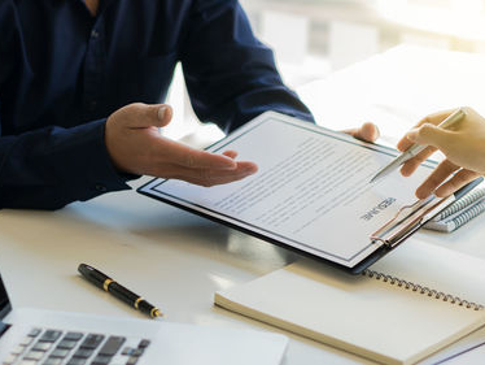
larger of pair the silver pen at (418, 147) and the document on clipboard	The document on clipboard.
